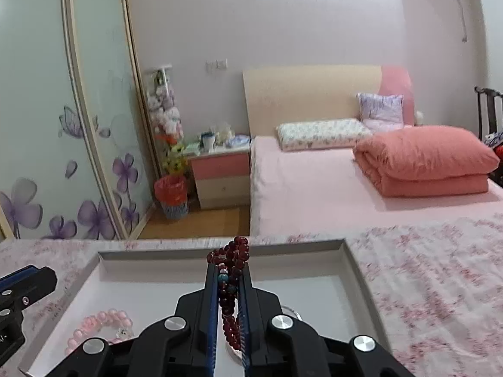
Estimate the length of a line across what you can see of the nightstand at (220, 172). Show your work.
Real span ~ 46.1 cm
Endpoints: (218, 148), (224, 207)
Apparent span = sqrt((224 - 218)**2 + (207 - 148)**2) = 59 px
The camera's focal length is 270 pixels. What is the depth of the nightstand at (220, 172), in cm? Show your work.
Depth = focal length * real span / apparent span = 270 * 46.1 / 59 = 211.0 cm
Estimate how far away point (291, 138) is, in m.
1.69
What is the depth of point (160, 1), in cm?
172.0
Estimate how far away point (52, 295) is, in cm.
30.5
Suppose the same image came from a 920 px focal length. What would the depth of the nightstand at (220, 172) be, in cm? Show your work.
Depth = focal length * real span / apparent span = 920 * 46.1 / 59 = 718.8 cm
